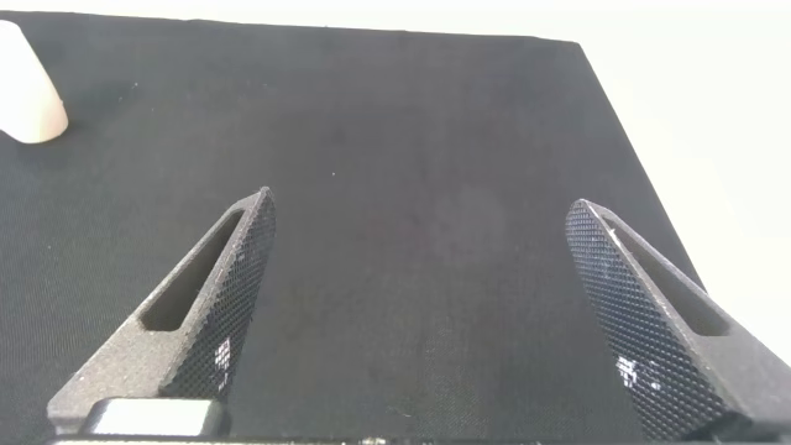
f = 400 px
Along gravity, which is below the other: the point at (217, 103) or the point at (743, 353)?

the point at (217, 103)

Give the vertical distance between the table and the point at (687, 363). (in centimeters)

22.8 centimeters

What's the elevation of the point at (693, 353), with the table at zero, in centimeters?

23.1 centimeters

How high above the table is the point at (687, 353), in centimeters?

22.9 centimeters

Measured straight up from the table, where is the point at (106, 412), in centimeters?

23.1 centimeters

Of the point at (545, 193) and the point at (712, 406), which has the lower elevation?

the point at (545, 193)

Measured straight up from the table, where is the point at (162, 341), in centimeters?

22.7 centimeters

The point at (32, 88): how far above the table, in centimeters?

5.7 centimeters

